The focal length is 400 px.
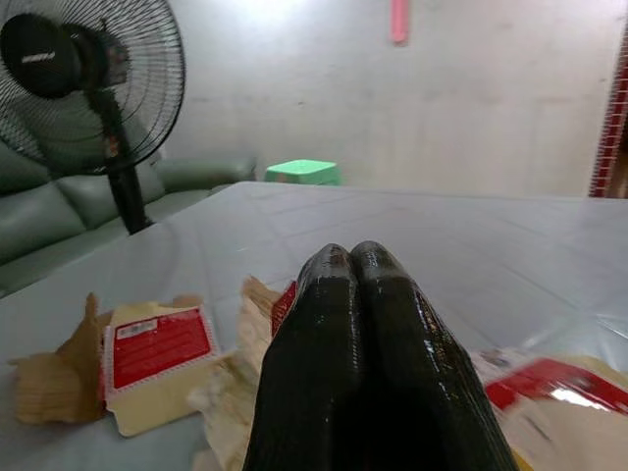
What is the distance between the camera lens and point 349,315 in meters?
0.066

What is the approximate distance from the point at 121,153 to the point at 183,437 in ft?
2.356

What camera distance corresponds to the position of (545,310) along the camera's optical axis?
14.65 inches

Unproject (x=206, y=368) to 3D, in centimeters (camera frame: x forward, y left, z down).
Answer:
(28.4, 7.7, 9.8)

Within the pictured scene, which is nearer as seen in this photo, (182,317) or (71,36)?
(182,317)

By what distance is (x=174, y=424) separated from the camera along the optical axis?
0.842ft

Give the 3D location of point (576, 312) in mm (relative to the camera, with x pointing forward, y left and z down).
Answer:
(367, -244, 75)

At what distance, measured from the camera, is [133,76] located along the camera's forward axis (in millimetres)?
718

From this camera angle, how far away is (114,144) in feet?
2.677

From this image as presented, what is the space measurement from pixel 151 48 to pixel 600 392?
76.5 cm

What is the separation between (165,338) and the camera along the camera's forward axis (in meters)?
0.311

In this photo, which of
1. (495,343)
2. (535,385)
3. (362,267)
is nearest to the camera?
(362,267)

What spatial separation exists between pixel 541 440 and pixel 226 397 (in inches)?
6.66

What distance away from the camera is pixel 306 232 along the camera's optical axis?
0.583 m

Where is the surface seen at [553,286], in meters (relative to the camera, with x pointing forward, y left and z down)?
(0.415, -0.252, 0.057)

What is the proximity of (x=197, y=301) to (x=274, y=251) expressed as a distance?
148 mm

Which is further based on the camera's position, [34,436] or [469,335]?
[469,335]

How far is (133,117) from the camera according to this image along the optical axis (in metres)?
0.767

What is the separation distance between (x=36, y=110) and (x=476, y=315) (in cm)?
82.8

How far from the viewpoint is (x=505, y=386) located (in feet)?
0.837

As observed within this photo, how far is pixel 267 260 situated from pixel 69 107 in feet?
1.768

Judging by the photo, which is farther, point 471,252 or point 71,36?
point 71,36

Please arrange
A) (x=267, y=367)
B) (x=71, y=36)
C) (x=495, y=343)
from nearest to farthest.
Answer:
1. (x=267, y=367)
2. (x=495, y=343)
3. (x=71, y=36)
